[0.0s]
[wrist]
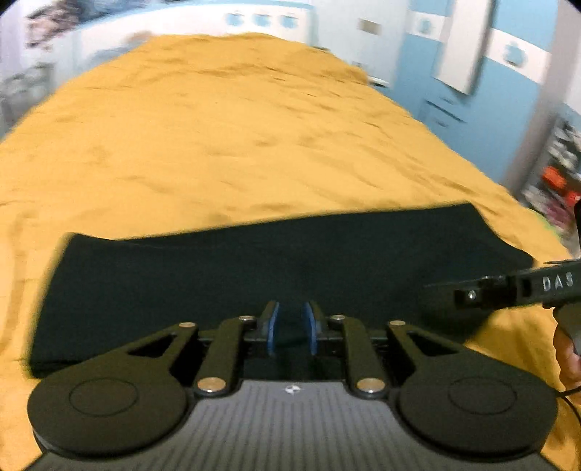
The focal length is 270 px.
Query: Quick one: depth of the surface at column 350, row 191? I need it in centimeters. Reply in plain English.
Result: The surface at column 350, row 191 sits about 38.6 cm away.
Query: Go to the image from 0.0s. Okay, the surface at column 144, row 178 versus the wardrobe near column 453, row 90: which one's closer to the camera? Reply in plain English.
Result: Looks like the surface at column 144, row 178.
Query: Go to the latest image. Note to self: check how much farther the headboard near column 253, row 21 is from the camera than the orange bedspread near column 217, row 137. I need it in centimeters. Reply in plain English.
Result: Around 74.6 cm, I think.
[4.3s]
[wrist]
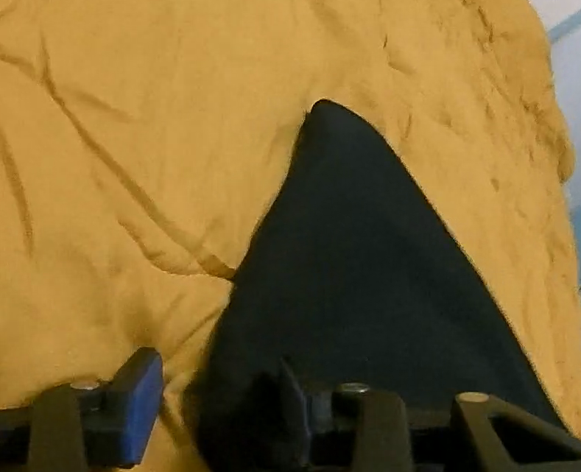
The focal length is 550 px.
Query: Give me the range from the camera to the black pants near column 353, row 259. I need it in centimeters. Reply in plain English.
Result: About 21.4 cm from the camera.
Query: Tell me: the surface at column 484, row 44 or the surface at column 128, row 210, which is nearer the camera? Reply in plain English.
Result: the surface at column 128, row 210
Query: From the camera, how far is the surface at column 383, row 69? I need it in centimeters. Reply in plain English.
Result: Roughly 39.9 cm.
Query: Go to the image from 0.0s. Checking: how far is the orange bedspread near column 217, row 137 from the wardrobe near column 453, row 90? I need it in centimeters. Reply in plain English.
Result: Straight line: 162.2 cm.
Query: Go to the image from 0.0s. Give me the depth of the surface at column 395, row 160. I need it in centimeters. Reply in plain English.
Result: Approximately 48.2 cm.
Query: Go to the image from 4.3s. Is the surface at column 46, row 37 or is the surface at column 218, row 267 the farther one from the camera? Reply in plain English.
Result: Looks like the surface at column 218, row 267.
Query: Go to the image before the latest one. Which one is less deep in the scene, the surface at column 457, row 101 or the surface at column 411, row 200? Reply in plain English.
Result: Going with the surface at column 411, row 200.
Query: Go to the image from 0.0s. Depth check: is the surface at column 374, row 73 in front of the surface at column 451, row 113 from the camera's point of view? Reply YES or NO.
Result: NO
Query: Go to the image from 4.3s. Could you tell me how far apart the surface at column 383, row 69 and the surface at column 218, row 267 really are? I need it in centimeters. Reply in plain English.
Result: Around 28.2 cm, point to point.
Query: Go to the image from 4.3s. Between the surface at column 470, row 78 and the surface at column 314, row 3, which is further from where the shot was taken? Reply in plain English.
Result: The surface at column 470, row 78 lies farther out.
